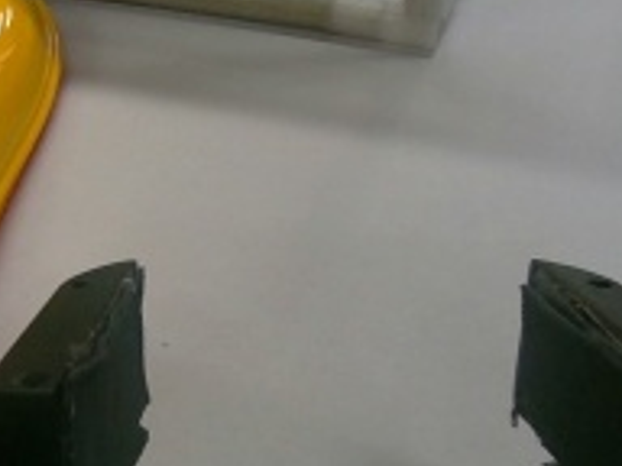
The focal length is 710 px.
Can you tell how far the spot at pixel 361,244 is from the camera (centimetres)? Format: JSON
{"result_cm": 17.7}

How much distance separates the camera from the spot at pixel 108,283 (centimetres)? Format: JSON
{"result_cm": 9.2}

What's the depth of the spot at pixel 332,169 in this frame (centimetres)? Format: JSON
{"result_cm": 19.4}

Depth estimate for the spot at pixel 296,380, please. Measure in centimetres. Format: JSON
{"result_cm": 15.5}

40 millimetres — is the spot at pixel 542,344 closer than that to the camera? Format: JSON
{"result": false}

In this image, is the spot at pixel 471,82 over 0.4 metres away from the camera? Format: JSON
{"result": false}

